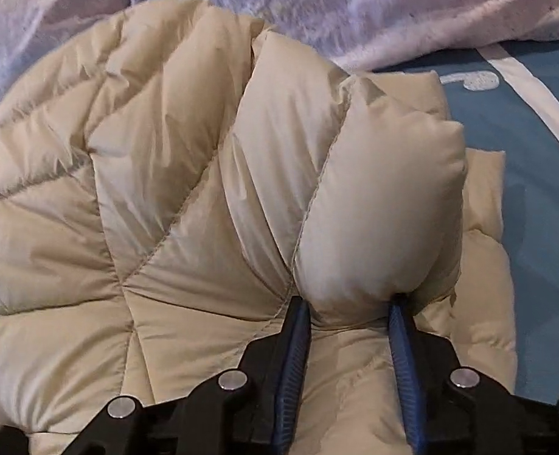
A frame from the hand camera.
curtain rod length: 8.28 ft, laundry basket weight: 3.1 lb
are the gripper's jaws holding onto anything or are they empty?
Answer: holding some puffy fabric
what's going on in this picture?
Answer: a black two-fingered gripper is pinching a fold of a puffy, beige quilted garment that's lying on patterned fabric.
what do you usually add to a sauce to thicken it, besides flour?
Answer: cornstarch
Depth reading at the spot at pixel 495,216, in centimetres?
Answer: 14.5 cm
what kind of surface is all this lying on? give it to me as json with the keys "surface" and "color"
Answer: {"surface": "patterned fabric", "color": "blue"}
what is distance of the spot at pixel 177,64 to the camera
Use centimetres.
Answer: 11.1 cm
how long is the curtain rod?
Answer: the curtain rod is 8.28 ft long.
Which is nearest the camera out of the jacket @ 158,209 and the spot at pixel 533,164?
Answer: The jacket @ 158,209
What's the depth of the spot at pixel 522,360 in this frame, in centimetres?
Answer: 12.6 cm
